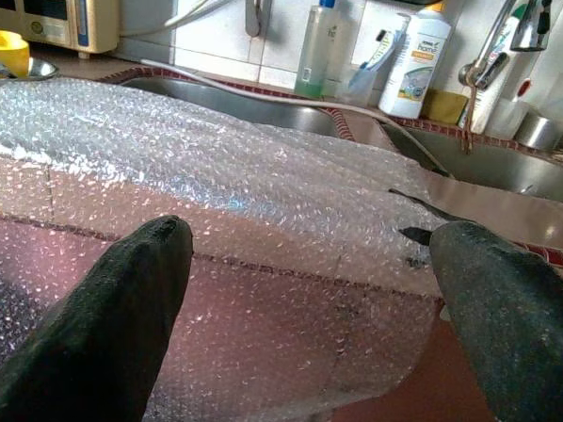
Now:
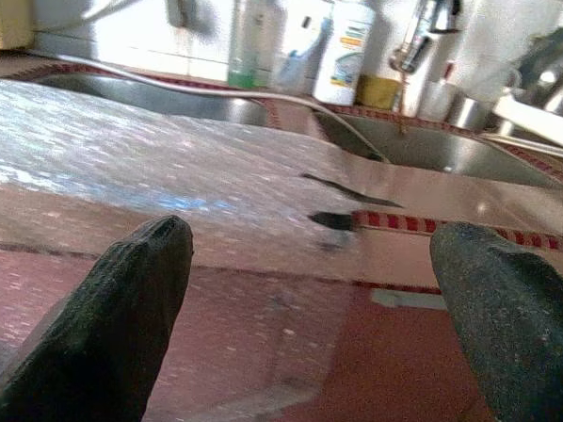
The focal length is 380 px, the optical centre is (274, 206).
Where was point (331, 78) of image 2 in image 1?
[399, 91]
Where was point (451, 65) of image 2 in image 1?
[527, 82]
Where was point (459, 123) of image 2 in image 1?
[530, 142]
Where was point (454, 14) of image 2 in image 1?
[541, 32]
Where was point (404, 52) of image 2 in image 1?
[476, 67]
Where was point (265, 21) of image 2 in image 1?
[338, 32]
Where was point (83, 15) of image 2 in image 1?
[165, 22]
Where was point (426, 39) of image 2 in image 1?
[501, 55]
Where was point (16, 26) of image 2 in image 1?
[107, 32]
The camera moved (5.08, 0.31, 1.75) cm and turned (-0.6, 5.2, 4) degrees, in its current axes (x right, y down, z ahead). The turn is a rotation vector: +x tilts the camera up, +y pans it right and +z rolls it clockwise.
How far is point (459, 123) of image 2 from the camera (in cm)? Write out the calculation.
Match in image 1: (530, 142)
Lens distortion: small
Without the rotation = (530, 142) rotated by (0.6, -5.2, -4) degrees = (478, 126)
Parallax in x = 478 − 459 = 19 px
Pixels from centre = 478 − 274 = 204 px
Depth = (focal length × move right − pixels from centre × move ahead) ÷ parallax = (380 × 5.08 − 204 × 1.75) ÷ 19 = (1930.4 − 357) ÷ 19 = 1573.4 ÷ 19 = 82.8 cm
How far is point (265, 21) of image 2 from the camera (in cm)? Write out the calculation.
Match in image 1: (338, 32)
Lens distortion: small
Without the rotation = (338, 32) rotated by (0.6, -5.2, -4) degrees = (291, 26)
Parallax in x = 291 − 265 = 26 px
Pixels from centre = 291 − 274 = 17 px
Depth = (focal length × move right − pixels from centre × move ahead) ÷ parallax = (380 × 5.08 − 17 × 1.75) ÷ 26 = (1930.4 − 29.75) ÷ 26 = 1900.65 ÷ 26 = 73.1 cm
